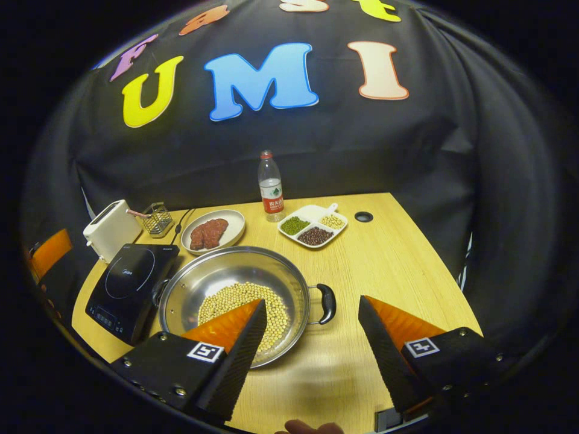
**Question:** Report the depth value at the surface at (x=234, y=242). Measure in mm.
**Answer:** Approximately 500 millimeters.

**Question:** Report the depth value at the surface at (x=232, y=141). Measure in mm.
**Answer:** Approximately 581 millimeters.

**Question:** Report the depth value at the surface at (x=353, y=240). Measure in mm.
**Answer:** Approximately 456 millimeters.

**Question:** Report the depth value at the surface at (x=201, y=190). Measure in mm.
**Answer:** Approximately 696 millimeters.

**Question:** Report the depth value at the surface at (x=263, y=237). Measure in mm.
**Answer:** Approximately 532 millimeters.

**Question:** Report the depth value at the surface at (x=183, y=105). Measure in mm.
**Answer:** Approximately 488 millimeters.

